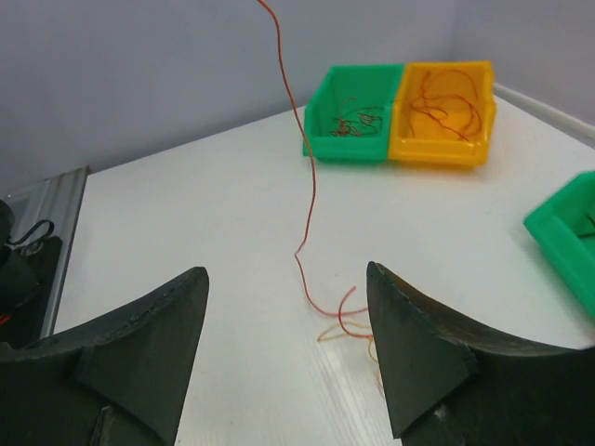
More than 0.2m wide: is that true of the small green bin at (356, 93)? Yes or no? No.
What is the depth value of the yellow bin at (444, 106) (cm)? 58.0cm.
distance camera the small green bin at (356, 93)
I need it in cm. 60.9cm.
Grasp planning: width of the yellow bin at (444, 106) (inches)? 4.7in.
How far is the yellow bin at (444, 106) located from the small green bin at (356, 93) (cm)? 14.2cm.
